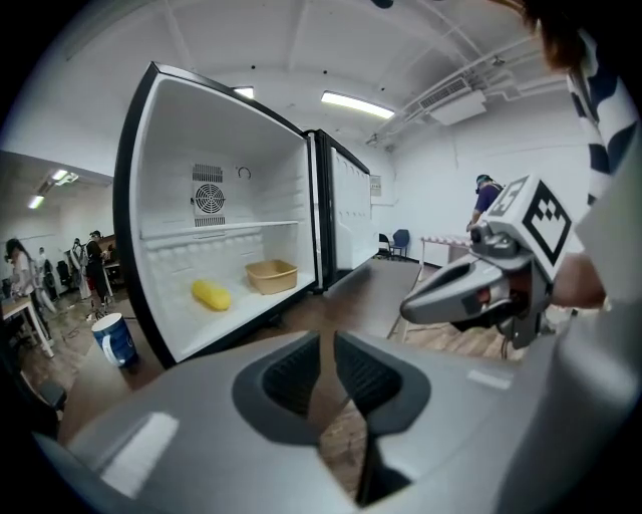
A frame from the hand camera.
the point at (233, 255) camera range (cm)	43.6
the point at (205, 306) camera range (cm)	27.4
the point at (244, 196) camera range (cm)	44.9
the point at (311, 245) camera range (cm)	44.1
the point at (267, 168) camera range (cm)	45.3
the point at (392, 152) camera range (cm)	345.3
